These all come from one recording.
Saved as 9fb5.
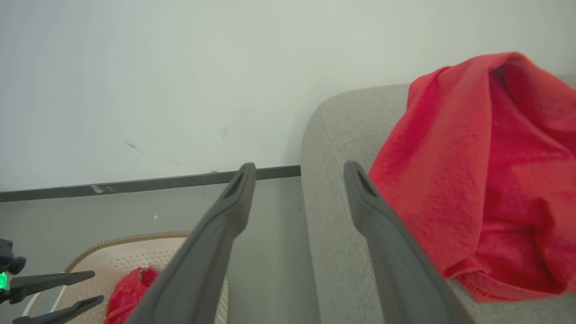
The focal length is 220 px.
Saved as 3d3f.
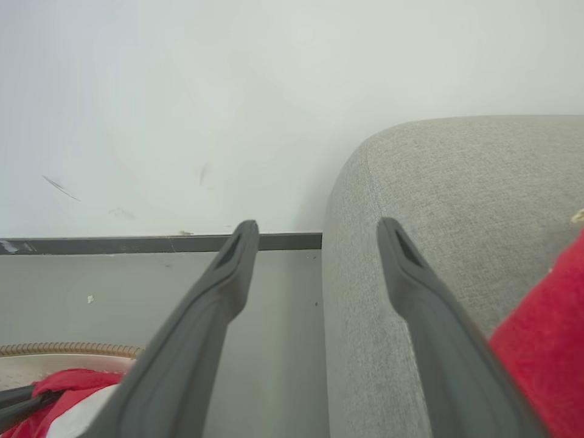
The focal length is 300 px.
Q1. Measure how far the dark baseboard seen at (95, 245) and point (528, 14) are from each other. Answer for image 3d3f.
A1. Just about 764 mm.

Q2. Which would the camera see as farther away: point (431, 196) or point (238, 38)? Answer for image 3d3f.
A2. Point (238, 38) is more distant.

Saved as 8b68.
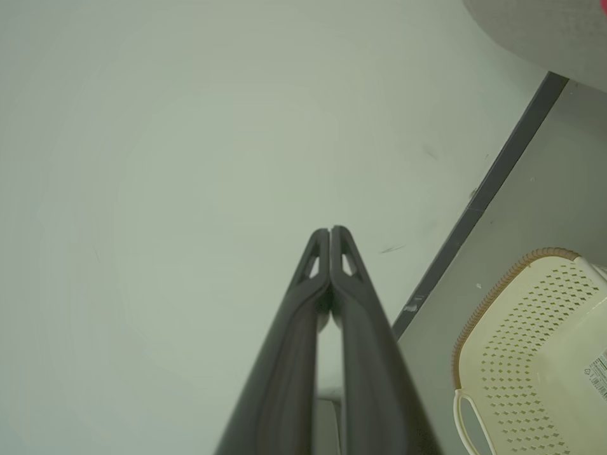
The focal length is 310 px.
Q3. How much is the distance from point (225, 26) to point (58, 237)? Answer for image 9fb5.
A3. Somewhere around 724 mm.

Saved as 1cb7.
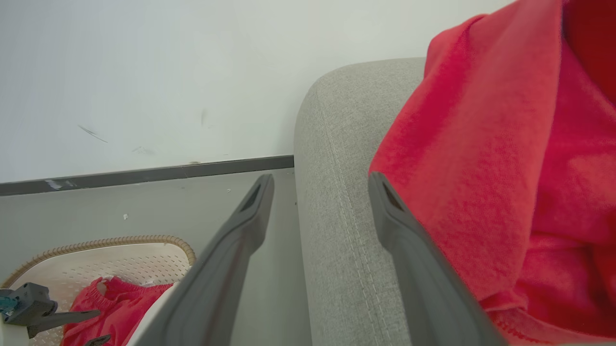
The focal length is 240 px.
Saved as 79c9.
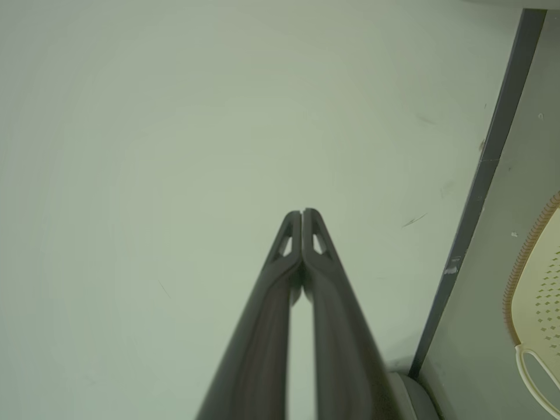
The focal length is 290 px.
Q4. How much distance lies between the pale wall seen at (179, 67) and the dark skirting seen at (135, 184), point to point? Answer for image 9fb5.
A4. That's roughly 428 mm.

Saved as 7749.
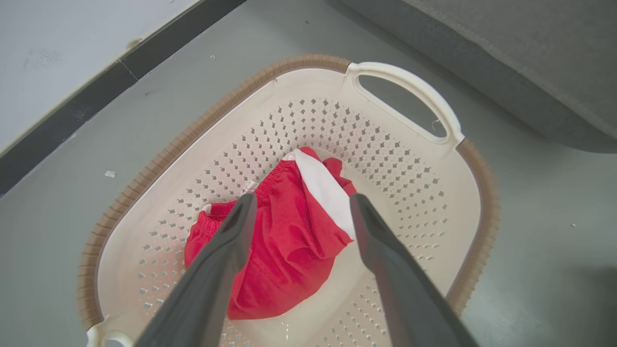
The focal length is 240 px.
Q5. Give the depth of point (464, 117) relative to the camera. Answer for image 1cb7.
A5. Looks like 109 mm.

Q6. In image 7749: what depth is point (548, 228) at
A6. Approximately 324 mm.

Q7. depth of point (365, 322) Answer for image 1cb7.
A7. That's 139 mm.

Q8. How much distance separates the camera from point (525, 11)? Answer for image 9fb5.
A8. The camera is 398 mm from point (525, 11).

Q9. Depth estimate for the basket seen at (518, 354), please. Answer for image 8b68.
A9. The camera is 478 mm from the basket seen at (518, 354).

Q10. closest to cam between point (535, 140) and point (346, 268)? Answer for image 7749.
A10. It's point (346, 268).

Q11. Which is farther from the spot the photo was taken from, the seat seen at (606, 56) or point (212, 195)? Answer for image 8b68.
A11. I'd go with point (212, 195).

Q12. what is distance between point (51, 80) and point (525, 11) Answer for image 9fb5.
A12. They're about 996 mm apart.

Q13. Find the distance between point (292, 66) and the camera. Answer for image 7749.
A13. Depth: 201 mm.

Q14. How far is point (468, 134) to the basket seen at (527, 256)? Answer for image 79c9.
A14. Around 268 mm, point to point.

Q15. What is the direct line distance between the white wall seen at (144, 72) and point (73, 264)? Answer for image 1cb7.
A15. Roughly 347 mm.

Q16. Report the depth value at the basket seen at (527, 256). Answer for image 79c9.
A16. It's roughly 379 mm from the lens.

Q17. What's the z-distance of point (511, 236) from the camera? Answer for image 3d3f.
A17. 157 mm, roughly.

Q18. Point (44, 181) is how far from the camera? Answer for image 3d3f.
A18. About 494 mm.

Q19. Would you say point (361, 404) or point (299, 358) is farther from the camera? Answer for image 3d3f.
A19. That would be point (299, 358).

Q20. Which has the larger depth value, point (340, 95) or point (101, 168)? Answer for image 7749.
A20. It would be point (101, 168).

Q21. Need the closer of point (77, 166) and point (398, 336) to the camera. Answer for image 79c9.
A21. Point (77, 166), I think.

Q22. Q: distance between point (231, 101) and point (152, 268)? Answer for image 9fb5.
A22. Roughly 400 mm in a straight line.

